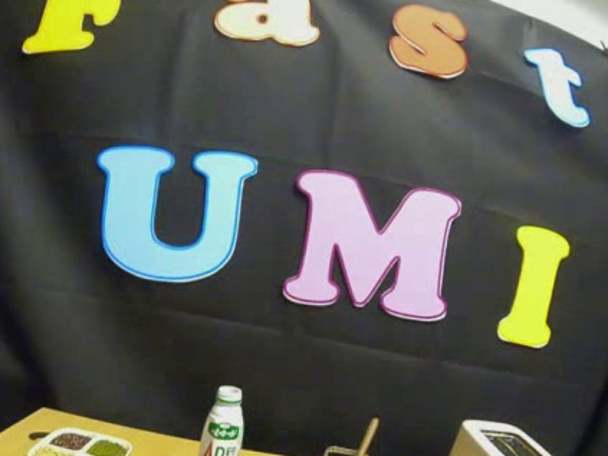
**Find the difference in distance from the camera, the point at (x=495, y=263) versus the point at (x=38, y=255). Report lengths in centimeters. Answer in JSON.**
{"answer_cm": 15.1}

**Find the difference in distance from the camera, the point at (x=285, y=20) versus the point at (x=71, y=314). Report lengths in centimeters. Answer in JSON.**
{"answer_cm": 17.0}

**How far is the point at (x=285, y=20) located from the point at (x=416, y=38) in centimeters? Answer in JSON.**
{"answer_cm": 31.4}

